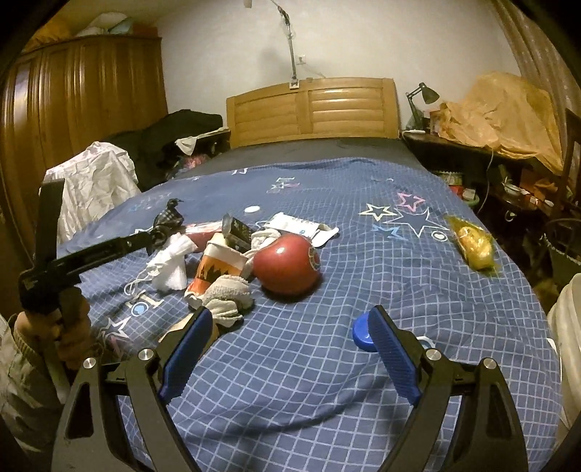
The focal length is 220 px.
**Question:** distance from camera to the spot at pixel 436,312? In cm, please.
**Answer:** 18.1 cm.

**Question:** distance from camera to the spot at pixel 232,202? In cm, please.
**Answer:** 60.2 cm.

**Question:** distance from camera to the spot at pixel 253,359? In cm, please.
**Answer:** 18.2 cm.

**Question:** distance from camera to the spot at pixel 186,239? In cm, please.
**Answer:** 29.7 cm.

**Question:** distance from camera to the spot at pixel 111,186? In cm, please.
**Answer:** 108.0 cm.

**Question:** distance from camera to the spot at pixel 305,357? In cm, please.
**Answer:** 18.2 cm.

